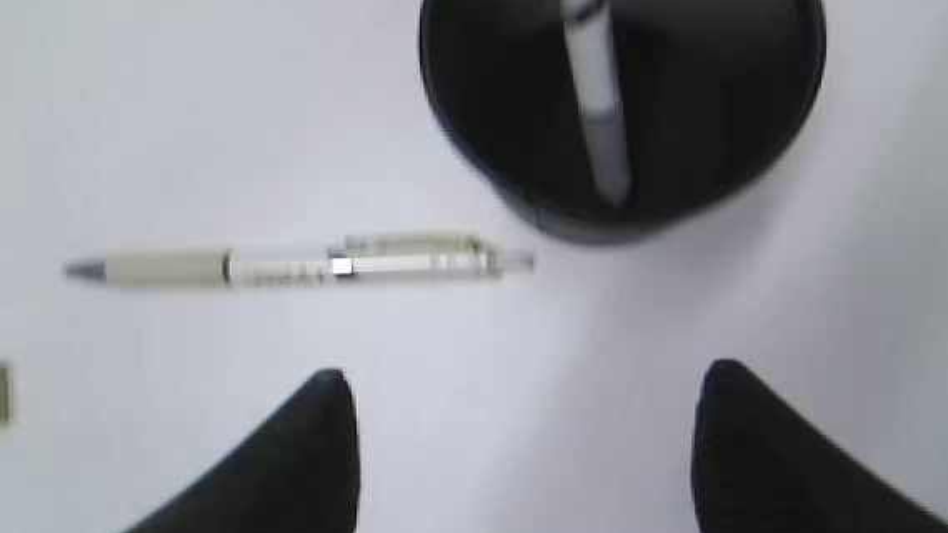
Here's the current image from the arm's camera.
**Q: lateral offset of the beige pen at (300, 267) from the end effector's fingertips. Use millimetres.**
left 70 mm

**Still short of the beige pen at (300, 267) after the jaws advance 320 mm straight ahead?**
no

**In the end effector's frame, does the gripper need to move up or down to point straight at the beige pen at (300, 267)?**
down

